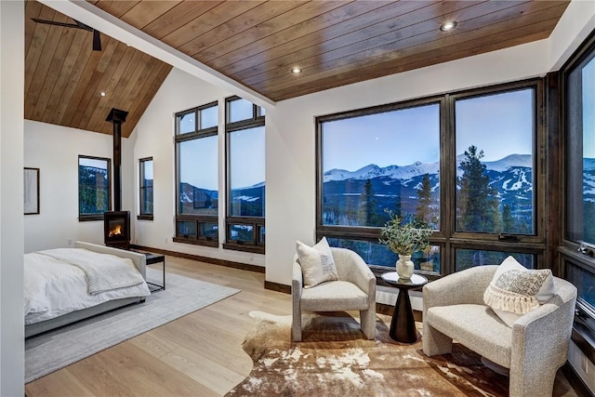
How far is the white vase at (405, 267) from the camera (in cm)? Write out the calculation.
Edges: (405, 255), (405, 280)
True span ≈ 24.1 cm
Span in pixels = 280 - 255 = 25 px
Focal length ≈ 270 px
Depth = focal length · true span / span in pixels = 270 · 24.1 / 25 = 260.3 cm
